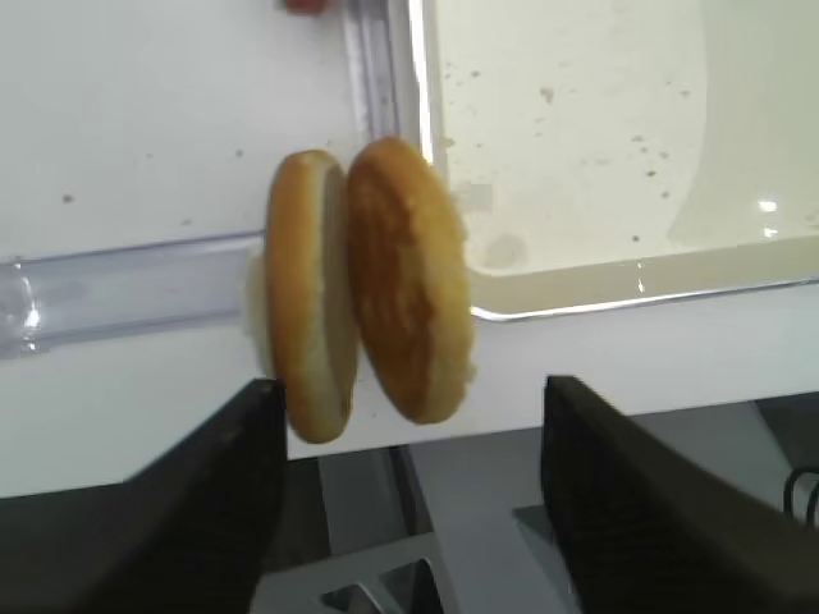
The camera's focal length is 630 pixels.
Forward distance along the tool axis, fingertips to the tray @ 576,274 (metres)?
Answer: ~0.129 metres
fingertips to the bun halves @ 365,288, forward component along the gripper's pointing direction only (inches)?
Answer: ~3.5 inches
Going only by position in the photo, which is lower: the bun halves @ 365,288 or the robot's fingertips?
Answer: the robot's fingertips
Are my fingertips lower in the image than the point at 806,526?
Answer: no
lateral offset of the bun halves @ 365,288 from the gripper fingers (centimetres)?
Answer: left by 1.5 centimetres
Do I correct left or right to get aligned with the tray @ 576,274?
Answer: right
